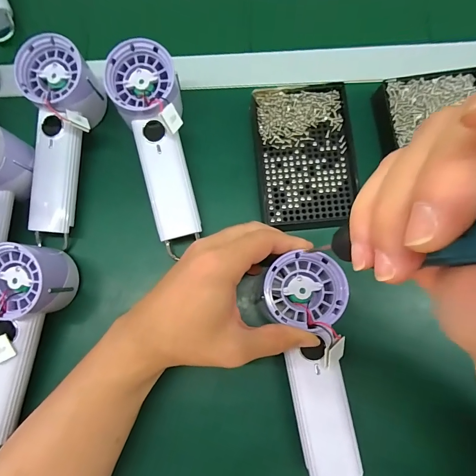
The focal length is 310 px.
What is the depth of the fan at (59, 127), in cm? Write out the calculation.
Endpoints: (45, 32), (65, 250)
True size ≈ 21.5 cm
Size in the image = √((65 - 45)² + (250 - 32)²) = 219 px
Distance = focal length · true size / size in the image = 310 · 21.5 / 219 = 30.4 cm
